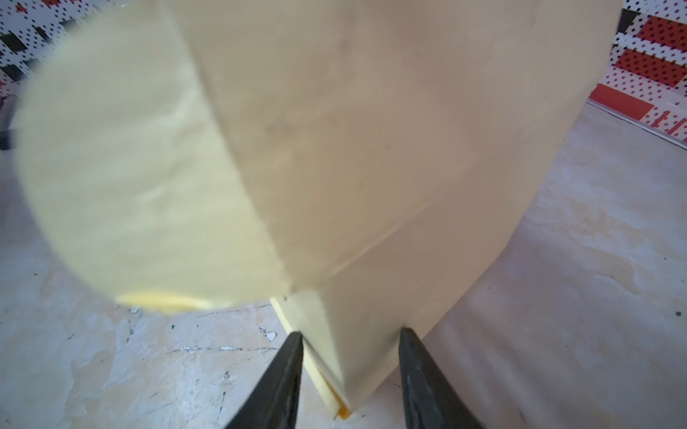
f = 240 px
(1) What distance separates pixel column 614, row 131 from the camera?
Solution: about 28.7 centimeters
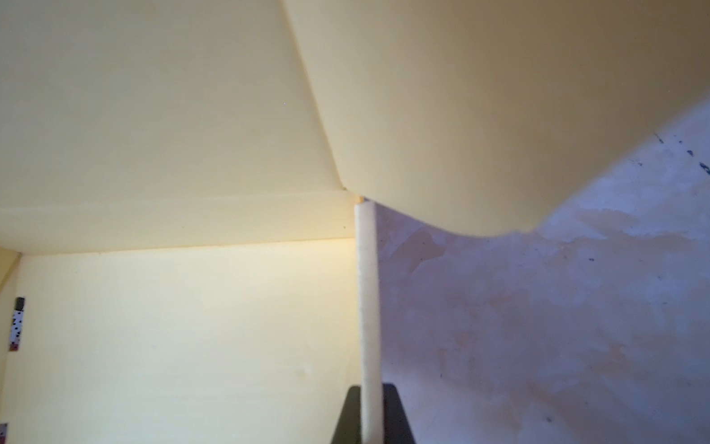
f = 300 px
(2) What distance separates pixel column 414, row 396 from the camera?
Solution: about 17.4 centimeters
